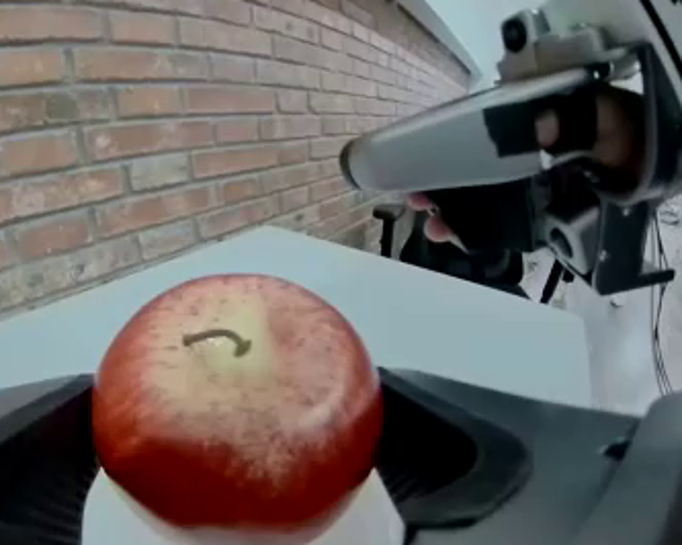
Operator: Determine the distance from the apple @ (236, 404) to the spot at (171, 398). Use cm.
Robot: approximately 1.3 cm
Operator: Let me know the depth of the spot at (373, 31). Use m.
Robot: approximately 0.884 m
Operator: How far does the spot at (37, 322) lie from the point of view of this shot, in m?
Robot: approximately 0.275 m
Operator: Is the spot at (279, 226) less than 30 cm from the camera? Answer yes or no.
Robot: no
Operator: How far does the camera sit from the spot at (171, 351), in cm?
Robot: approximately 5.7 cm
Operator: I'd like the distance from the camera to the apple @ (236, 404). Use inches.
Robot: approximately 2.1 in
